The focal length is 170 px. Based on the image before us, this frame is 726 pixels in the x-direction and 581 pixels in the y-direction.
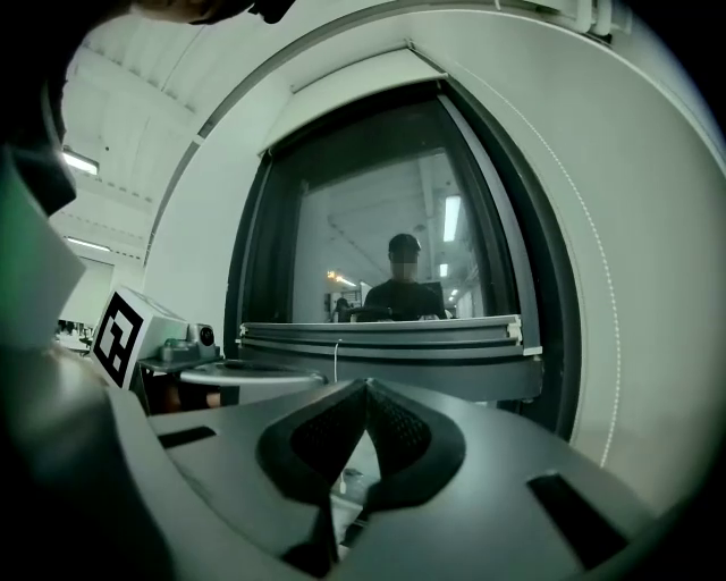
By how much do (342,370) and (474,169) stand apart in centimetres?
50.4

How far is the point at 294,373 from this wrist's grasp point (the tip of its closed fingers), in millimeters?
48

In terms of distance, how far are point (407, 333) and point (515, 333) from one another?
0.173m

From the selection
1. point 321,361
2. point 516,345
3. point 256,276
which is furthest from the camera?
point 256,276

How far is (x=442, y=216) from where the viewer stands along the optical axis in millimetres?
319

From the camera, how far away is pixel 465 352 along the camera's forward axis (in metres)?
0.232

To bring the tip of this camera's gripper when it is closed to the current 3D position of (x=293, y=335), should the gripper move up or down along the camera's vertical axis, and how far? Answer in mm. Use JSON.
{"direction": "down", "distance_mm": 47}

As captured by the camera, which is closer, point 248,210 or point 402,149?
point 402,149

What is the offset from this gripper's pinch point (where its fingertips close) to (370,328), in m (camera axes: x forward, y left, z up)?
(0.192, -0.015, -0.015)

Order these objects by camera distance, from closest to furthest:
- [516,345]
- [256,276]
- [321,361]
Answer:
1. [516,345]
2. [321,361]
3. [256,276]

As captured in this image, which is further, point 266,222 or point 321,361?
point 266,222

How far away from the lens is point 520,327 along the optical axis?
0.206m

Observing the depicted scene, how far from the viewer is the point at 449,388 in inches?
9.49

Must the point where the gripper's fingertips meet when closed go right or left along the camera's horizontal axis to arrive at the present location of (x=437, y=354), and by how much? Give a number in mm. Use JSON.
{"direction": "right", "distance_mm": 118}

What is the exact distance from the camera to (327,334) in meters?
0.330

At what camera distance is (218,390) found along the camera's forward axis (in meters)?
0.078

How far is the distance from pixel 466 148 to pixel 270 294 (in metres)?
0.632

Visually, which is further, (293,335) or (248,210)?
(248,210)

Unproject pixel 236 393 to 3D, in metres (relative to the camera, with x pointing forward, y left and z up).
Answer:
(0.082, 0.080, -0.064)

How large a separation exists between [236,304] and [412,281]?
0.493 metres

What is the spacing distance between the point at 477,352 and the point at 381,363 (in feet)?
0.523

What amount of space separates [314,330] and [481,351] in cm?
30.4

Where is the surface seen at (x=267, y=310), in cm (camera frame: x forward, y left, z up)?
(44.4, 27.9, -5.8)

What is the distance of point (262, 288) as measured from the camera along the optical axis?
1.496 feet

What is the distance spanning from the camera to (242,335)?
417 mm

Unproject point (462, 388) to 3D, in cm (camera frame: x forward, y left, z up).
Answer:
(23.4, -15.6, -16.0)

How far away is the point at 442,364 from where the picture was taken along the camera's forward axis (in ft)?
0.836
